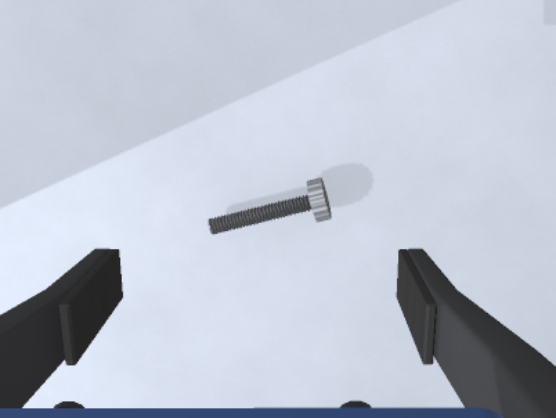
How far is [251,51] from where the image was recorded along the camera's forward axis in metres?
0.253

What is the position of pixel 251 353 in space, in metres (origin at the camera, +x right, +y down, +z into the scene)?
(-0.014, 0.075, 0.306)

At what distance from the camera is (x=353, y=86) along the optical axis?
255 millimetres

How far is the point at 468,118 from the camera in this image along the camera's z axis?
256mm

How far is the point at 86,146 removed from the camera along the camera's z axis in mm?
274

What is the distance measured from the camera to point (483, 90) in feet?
0.824

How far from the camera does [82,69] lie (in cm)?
26.2

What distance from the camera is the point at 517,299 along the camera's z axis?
0.933ft

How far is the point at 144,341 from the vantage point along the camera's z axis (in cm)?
30.8
